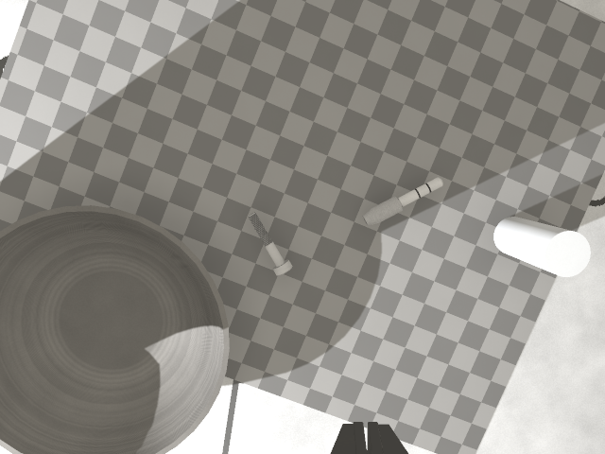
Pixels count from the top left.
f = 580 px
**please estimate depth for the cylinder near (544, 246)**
The depth of the cylinder near (544, 246) is 0.305 meters.

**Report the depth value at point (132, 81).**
Seen from the camera, point (132, 81) lies at a depth of 0.348 meters.

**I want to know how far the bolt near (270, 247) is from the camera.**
The camera sees the bolt near (270, 247) at a depth of 0.356 meters.

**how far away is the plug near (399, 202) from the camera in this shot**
The plug near (399, 202) has a depth from the camera of 0.356 meters.

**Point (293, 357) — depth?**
The camera is separated from point (293, 357) by 0.374 meters.

